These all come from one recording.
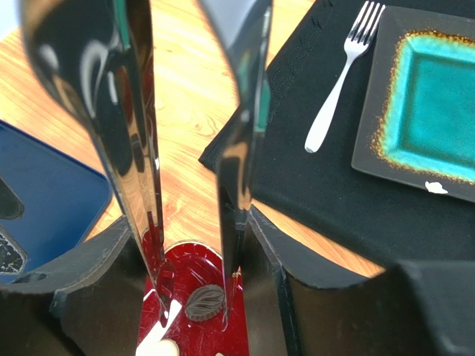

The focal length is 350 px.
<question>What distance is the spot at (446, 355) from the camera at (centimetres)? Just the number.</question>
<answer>3.2</answer>
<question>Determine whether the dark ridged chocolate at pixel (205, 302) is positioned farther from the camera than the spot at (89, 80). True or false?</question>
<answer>true</answer>
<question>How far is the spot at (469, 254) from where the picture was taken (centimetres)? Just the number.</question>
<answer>30.8</answer>
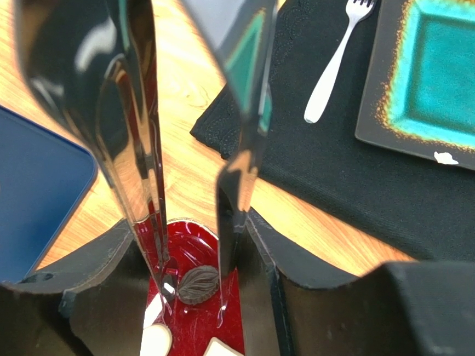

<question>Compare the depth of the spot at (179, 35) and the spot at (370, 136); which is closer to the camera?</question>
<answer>spot at (370, 136)</answer>
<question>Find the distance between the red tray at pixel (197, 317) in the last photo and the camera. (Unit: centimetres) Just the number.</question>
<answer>26.3</answer>
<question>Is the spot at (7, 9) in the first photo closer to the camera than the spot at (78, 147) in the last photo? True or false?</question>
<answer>false</answer>
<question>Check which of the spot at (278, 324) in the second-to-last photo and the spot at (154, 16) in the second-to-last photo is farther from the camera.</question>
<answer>spot at (154, 16) in the second-to-last photo</answer>
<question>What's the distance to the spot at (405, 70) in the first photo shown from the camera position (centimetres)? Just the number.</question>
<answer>38.0</answer>
